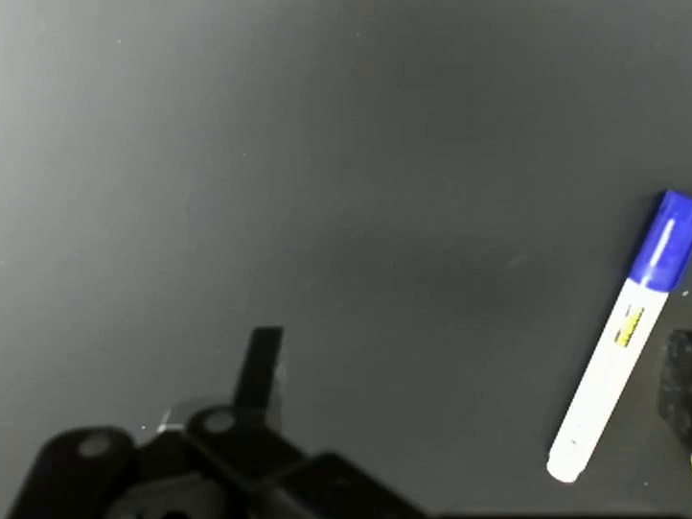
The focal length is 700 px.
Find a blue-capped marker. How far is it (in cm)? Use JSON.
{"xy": [673, 236], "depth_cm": 26.1}
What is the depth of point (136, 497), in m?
0.107
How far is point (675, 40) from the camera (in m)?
0.249
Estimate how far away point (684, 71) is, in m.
0.253
